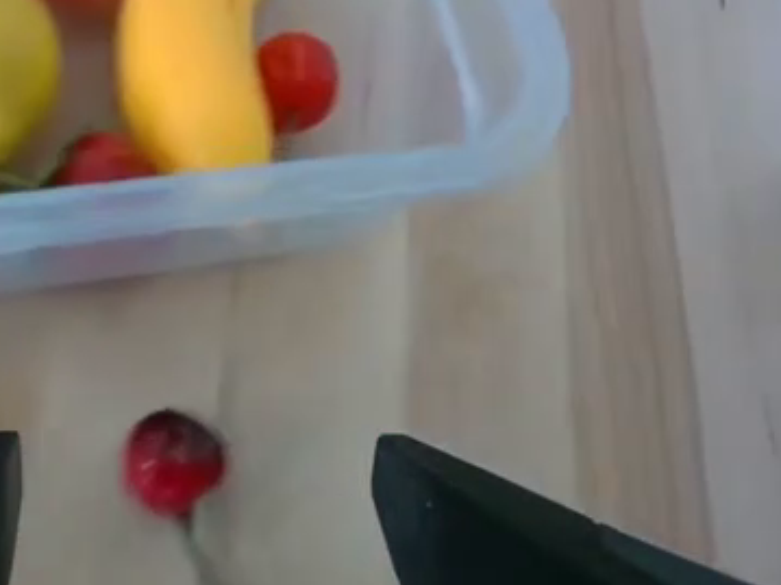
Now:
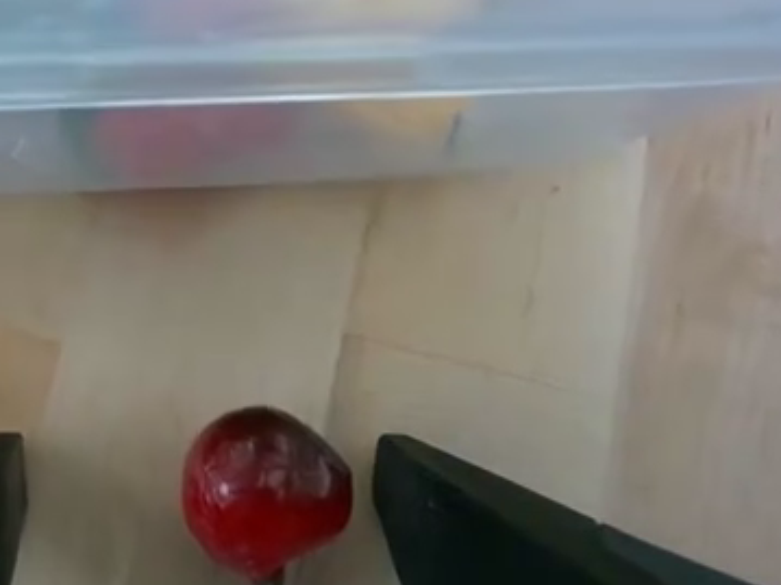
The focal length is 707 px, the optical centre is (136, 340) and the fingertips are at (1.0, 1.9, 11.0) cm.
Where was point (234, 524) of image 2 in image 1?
[153, 485]
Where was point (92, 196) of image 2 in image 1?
[54, 288]
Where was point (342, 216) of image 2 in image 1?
[216, 283]
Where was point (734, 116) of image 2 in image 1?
[454, 201]
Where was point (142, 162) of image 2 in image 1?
[85, 268]
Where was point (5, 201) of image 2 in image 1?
out of view
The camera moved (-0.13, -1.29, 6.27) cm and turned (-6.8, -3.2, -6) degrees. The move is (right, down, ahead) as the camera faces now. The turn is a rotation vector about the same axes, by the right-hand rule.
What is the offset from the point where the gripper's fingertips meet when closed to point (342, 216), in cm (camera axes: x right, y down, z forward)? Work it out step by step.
Same point in image 1: (216, 283)
Lens distortion: small
Corrected for the turn = (216, 283) rotated by (6.8, 3.2, 6) degrees = (268, 208)
Shift in x = 268 - 342 = -74 px
Pixels from centre = 268 - 136 = 132 px
Depth = (focal length * move right - pixels from centre * move ahead) / shift = (707 * (-0.13) - 132 * 6.27) / (-74) = (-91.91 - 827.64) / (-74) = -919.55 / (-74) = 12.4 cm
Right of the camera = (x - centre x) * depth / focal length = (342 - 136) * 12.4 / 707 = 3.6 cm
Down from the camera = (y - centre y) * depth / focal length = (216 - 340) * 12.4 / 707 = -2.2 cm
Offset = (right, down, depth) - fingertips = (3.6, -2.2, 12.4) - (1.0, 1.9, 11.0) = (2.6, -4.1, 1.4) cm
Between the fingers? no
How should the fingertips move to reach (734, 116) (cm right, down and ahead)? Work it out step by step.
Same point in image 1: (454, 201)
Lens distortion: small
Corrected for the turn = (454, 201) rotated by (6.8, 3.2, 6) degrees = (531, 145)
Shift in x = 531 - 734 = -203 px
Pixels from centre = 531 - 136 = 395 px
Depth = (focal length * move right - pixels from centre * move ahead) / shift = (707 * (-0.13) - 395 * 6.27) / (-203) = (-91.91 - 2476.65) / (-203) = -2568.56 / (-203) = 12.7 cm
Right of the camera ~ 10.9 cm
Down from the camera ~ -4.1 cm
Offset = (right, down, depth) - fingertips = (10.9, -4.1, 12.7) - (1.0, 1.9, 11.0) = (9.9, -6.0, 1.7) cm
Between the fingers? no
